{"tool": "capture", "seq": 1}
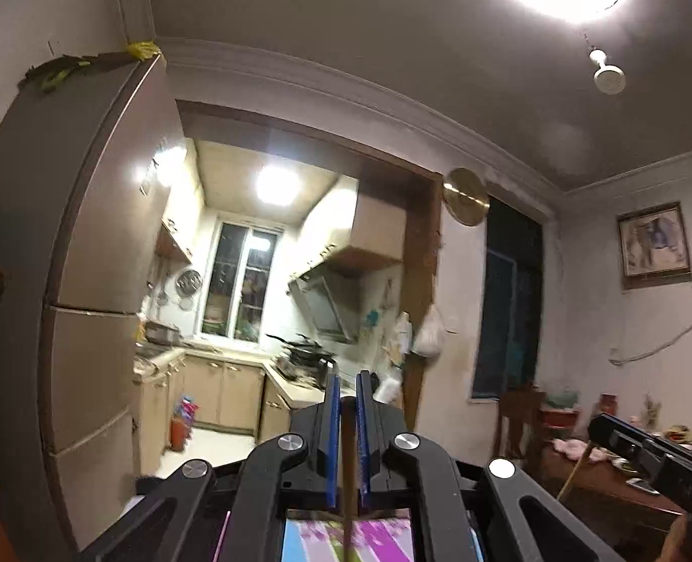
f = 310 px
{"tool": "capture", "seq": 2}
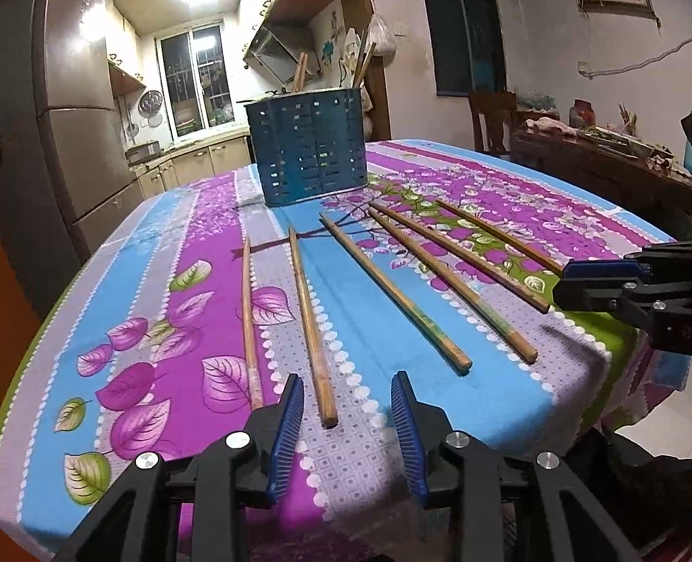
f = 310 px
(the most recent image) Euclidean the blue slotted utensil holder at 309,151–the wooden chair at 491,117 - 6.3 ft.
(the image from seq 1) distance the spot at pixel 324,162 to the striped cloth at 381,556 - 5.6 ft.
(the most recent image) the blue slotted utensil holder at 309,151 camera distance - 1.2 ft.
